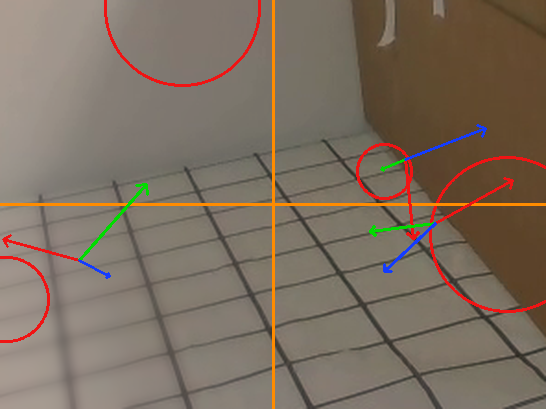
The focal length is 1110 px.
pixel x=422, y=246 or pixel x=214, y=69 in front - Pixel x=422, y=246.
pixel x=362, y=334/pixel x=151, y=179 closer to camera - Pixel x=362, y=334.
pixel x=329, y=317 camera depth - 54 cm.
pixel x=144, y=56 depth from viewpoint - 74 cm.
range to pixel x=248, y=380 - 50 cm.
